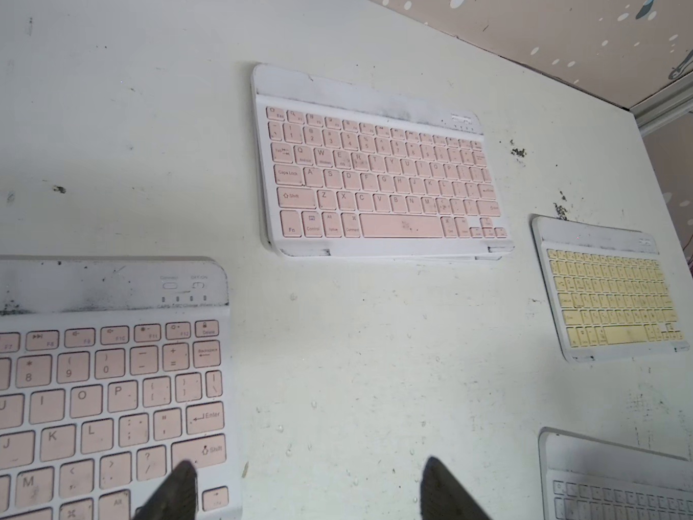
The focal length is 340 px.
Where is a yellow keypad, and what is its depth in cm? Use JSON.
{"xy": [609, 292], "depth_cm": 39.3}
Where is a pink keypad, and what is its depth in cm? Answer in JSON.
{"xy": [4, 403], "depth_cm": 16.2}
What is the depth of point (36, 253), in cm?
18.7
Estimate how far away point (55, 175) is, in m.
0.201
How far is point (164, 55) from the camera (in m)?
0.250
